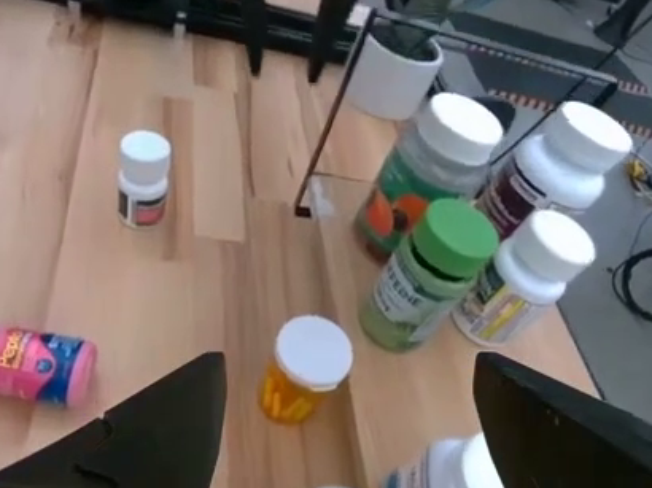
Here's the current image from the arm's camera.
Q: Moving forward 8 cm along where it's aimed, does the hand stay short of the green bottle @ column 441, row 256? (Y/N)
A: Y
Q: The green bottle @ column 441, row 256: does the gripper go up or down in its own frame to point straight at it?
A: down
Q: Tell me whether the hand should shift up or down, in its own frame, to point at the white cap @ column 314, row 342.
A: down
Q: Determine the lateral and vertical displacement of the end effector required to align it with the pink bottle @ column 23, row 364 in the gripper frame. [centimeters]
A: 16.0 cm to the left, 7.8 cm down
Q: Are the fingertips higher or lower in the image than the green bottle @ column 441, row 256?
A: lower
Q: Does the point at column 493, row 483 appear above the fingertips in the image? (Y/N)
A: N
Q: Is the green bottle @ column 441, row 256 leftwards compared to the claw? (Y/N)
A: N
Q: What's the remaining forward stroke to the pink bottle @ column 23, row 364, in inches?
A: 5.5 in
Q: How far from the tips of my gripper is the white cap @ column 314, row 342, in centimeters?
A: 18.7 cm
